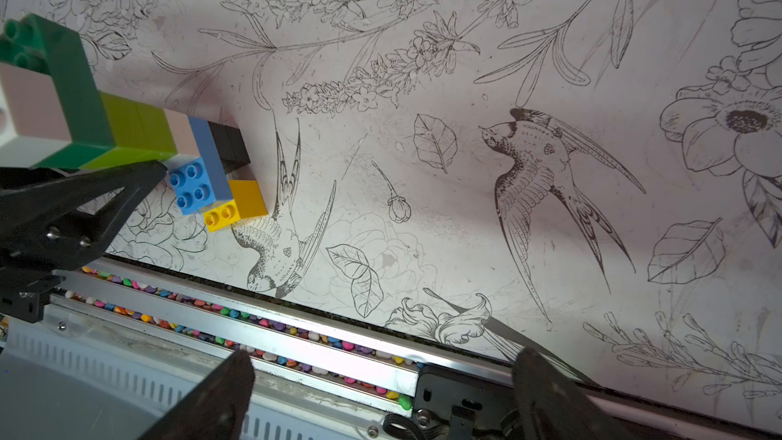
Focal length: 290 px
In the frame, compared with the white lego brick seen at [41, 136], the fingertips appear lower.
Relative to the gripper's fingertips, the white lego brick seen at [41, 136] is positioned 156 mm to the left, 54 mm up and 66 mm forward.
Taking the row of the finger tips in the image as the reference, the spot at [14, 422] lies below it.
